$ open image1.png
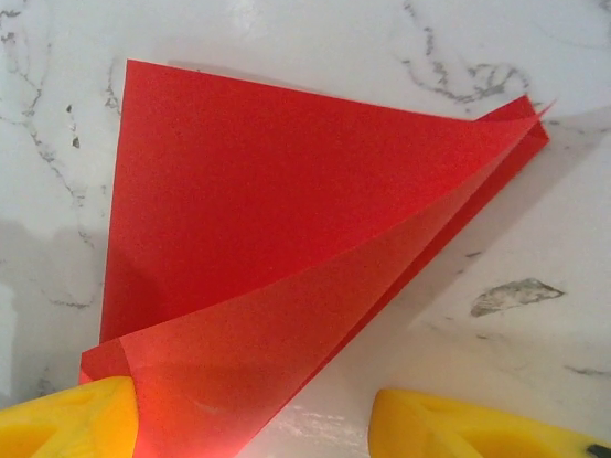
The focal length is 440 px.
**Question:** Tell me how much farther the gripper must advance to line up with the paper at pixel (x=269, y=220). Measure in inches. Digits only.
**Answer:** 0.7

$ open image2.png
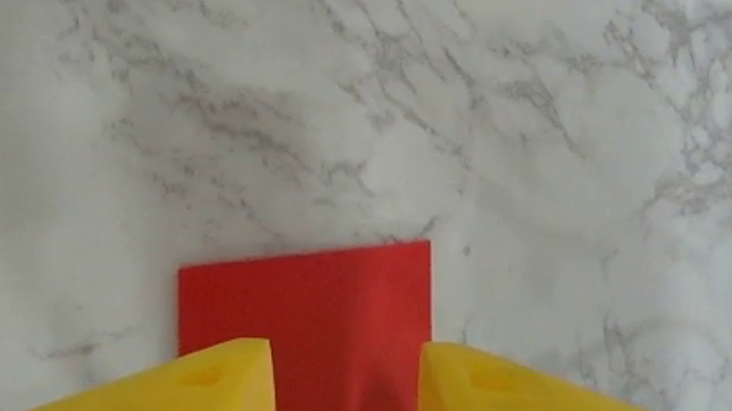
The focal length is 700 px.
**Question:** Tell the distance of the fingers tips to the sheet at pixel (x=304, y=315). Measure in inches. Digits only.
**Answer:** 4.6

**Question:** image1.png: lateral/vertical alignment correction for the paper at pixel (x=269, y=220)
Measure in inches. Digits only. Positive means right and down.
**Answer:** [0.1, -1.4]

